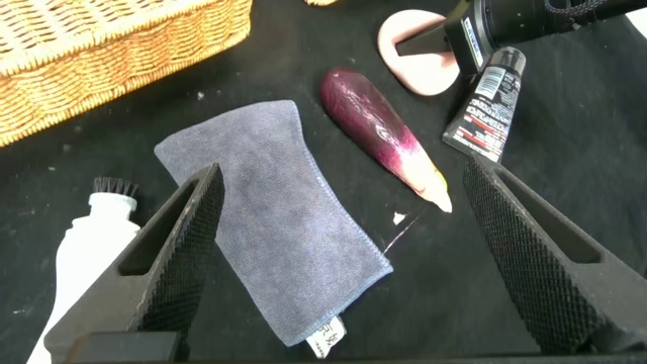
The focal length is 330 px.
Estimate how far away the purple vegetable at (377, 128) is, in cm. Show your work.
Real size ≈ 17.2 cm
Endpoints: (328, 74), (450, 210)
Size in pixels = √((450 − 328)² + (210 − 74)²) = 183 px
Depth = focal length × real size / size in pixels = 330 × 17.2 / 183 = 31.0 cm
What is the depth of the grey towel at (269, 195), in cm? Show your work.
Real size ≈ 16.6 cm
Endpoints: (217, 117), (344, 308)
Size in pixels = √((344 − 217)² + (308 − 117)²) = 229 px
Depth = focal length × real size / size in pixels = 330 × 16.6 / 229 = 23.9 cm
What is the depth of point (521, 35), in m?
0.26
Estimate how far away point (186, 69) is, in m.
0.28
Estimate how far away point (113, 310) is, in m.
0.07
